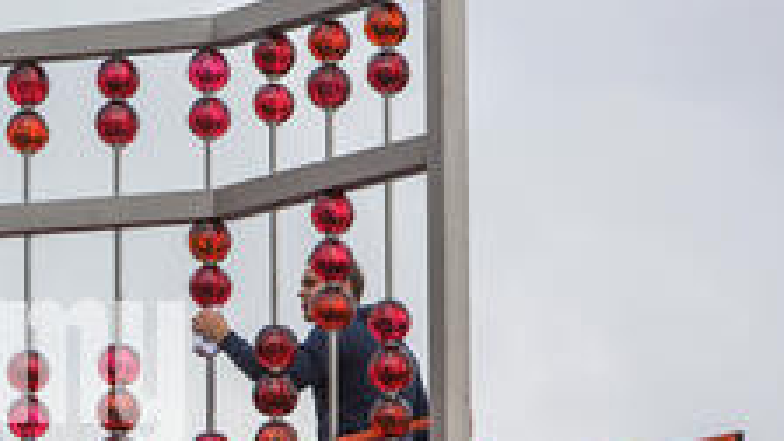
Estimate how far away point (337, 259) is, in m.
18.406
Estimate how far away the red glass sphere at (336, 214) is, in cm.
1846.9
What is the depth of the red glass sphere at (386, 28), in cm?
1828.1
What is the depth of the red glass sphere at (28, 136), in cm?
1906.2
